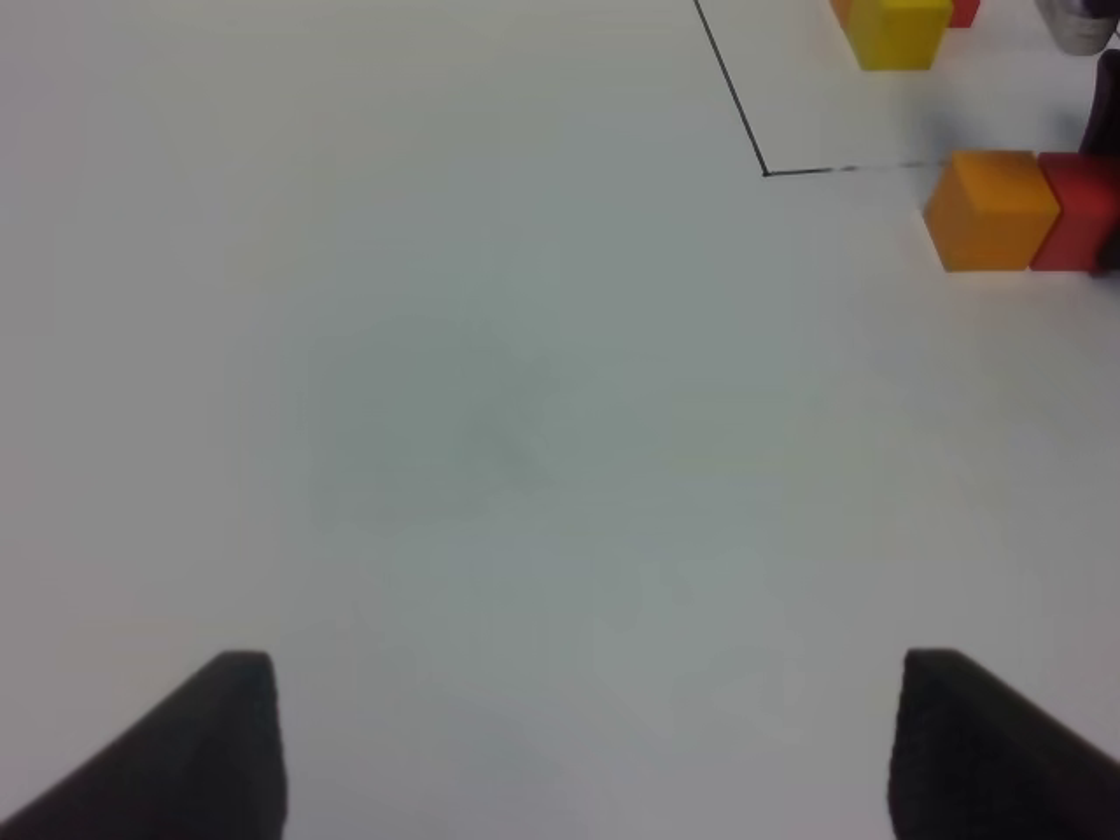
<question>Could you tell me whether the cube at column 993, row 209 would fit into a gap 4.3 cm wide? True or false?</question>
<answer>false</answer>
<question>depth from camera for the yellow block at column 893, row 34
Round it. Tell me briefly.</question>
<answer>Estimated at 58 cm.</answer>
